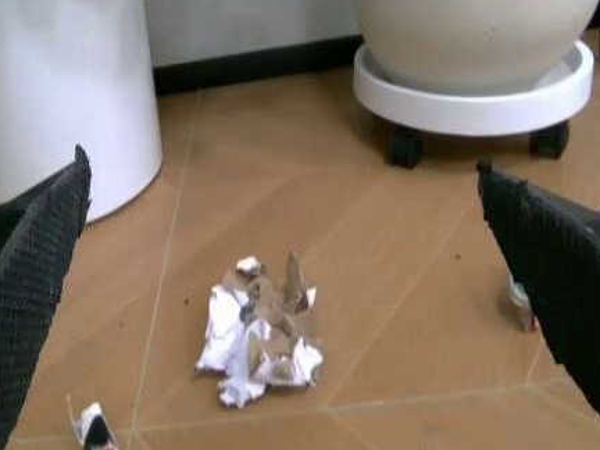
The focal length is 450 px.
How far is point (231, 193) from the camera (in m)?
0.796
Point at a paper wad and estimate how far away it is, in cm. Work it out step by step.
Location: (259, 343)
Endpoints: (206, 336), (310, 325)
Size in pixels = sqrt((310 - 206)^2 + (336 - 325)^2) = 105 px
Physical size ≈ 12.0 cm
Depth = focal length * physical size / size in pixels = 450 * 12.0 / 105 = 51.4 cm
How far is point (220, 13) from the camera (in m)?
1.172
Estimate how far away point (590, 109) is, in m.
0.838
